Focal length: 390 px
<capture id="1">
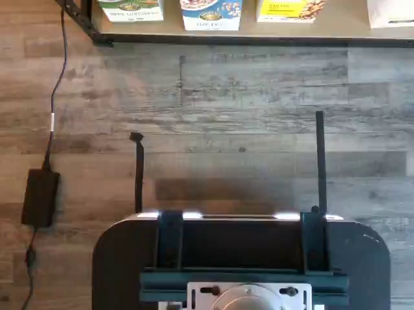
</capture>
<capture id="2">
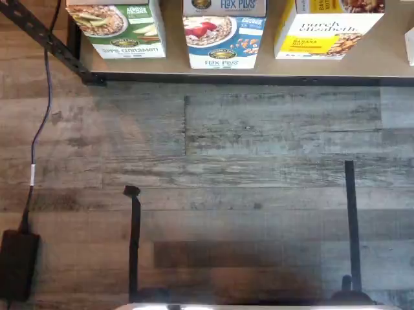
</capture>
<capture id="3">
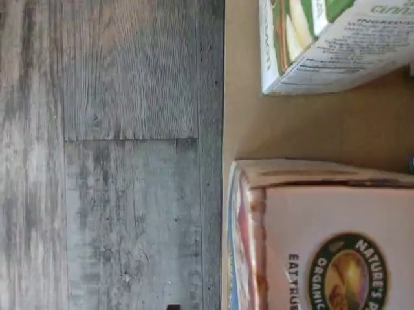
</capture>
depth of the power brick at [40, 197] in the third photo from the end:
985 millimeters
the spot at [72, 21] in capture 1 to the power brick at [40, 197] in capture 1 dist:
454 millimeters
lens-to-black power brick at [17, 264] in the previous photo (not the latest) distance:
818 millimeters
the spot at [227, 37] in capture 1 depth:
927 millimeters
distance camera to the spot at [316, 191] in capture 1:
983 millimeters
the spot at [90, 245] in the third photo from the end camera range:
995 millimeters
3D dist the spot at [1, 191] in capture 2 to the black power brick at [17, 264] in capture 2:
160 millimeters
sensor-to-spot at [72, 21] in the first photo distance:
1003 millimeters
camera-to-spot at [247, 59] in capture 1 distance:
990 millimeters
